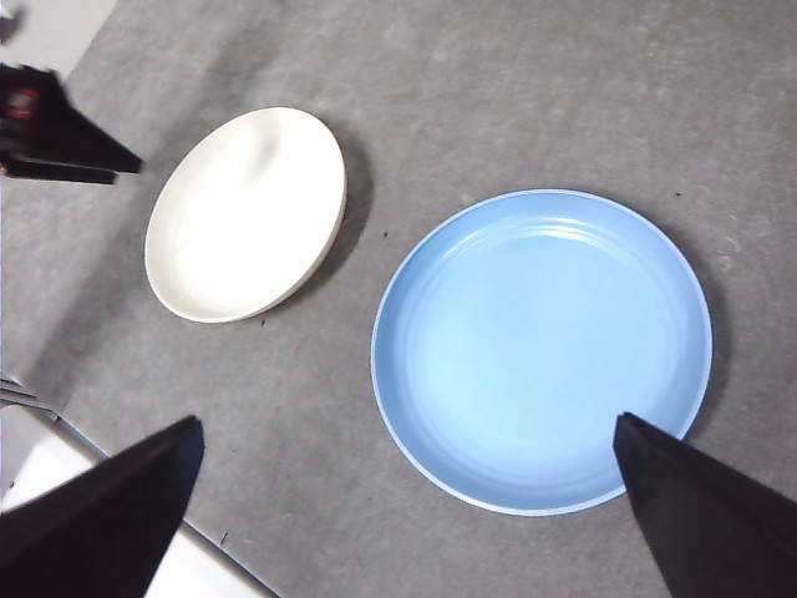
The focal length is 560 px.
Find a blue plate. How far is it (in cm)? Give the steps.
Pixel: (541, 349)
Opposite edges: (413, 464), (667, 235)
Size in the image = √((667 − 413)² + (464 − 235)²) = 342 px
Actual size ≈ 19.8 cm
Depth = focal length × actual size / size in the image = 560 × 19.8 / 342 = 32.4 cm
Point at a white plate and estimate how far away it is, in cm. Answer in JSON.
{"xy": [243, 213], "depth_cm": 50.1}
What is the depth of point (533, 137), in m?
0.413
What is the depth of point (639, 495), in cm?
11.0
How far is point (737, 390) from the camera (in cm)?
30.5
